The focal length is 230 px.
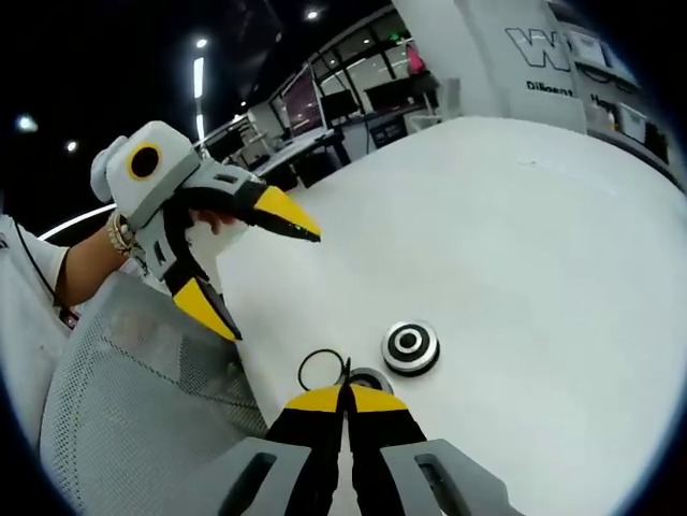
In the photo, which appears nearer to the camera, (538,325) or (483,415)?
(483,415)

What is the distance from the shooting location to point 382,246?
0.917 feet

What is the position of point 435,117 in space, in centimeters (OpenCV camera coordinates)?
(72.6, -126.7, 143.8)

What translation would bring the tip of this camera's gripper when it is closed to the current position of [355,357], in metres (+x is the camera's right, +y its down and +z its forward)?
(0.004, 0.010, 0.057)

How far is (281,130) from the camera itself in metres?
4.57

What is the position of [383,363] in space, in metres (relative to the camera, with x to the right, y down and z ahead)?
(0.030, 0.072, 0.169)

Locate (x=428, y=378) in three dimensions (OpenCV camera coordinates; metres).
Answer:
(0.060, 0.078, 0.146)

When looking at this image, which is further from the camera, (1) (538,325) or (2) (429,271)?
(2) (429,271)

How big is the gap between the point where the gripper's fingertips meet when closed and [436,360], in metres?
0.06

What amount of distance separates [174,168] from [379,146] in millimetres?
2144

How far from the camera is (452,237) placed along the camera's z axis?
24.5cm

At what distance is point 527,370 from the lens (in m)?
0.11

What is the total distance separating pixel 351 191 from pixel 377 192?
0.07m

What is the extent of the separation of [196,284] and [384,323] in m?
0.15

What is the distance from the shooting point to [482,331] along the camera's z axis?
0.505ft

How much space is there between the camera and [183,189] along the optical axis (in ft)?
0.46

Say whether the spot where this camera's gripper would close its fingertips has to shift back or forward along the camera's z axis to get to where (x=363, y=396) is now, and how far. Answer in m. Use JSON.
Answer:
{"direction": "back", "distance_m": 0.034}

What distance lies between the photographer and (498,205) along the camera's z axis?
0.25 metres

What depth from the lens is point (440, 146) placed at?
51.0 cm

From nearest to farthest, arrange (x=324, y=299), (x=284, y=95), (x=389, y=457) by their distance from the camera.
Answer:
(x=389, y=457) → (x=324, y=299) → (x=284, y=95)

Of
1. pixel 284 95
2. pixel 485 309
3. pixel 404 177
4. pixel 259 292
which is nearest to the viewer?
pixel 485 309

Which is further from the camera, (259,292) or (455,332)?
(259,292)

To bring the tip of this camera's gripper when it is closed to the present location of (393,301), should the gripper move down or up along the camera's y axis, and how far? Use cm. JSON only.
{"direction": "up", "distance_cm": 3.5}

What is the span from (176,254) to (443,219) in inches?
11.54

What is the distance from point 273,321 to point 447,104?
6.827ft

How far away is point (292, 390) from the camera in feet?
0.58

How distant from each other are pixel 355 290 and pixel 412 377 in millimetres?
114
